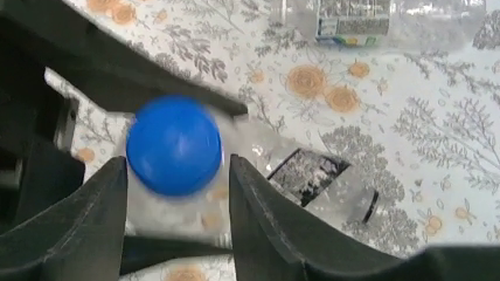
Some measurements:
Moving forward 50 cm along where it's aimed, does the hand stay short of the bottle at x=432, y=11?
no
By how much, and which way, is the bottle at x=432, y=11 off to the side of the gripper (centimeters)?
23.5 cm to the right, approximately.
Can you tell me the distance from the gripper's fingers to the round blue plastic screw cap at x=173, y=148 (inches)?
About 0.6 in from the round blue plastic screw cap at x=173, y=148.
